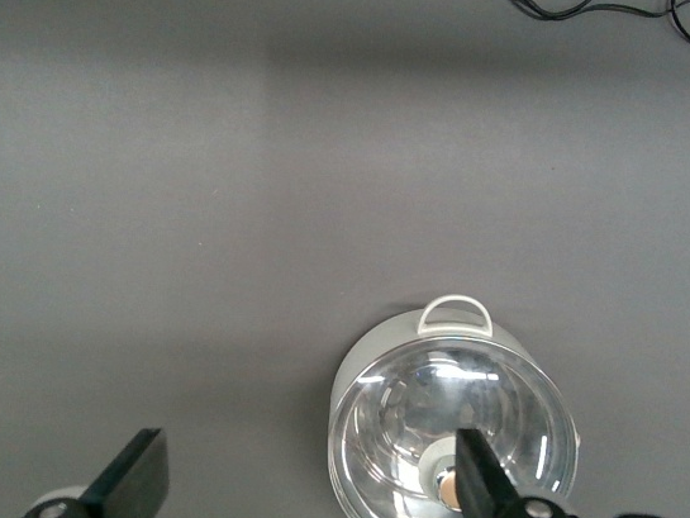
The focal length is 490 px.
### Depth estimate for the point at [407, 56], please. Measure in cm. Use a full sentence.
Along the camera's viewing axis, the point at [407, 56] is 56.1cm out.

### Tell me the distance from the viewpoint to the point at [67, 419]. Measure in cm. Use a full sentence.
Looking through the camera, the point at [67, 419] is about 61.4cm away.

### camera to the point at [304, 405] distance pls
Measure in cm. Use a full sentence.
From the lens, the point at [304, 405] is about 60.5cm away.

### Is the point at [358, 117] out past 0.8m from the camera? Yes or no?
No.

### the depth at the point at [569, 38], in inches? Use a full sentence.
The point at [569, 38] has a depth from the camera of 21.9in.

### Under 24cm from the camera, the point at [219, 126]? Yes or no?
No.

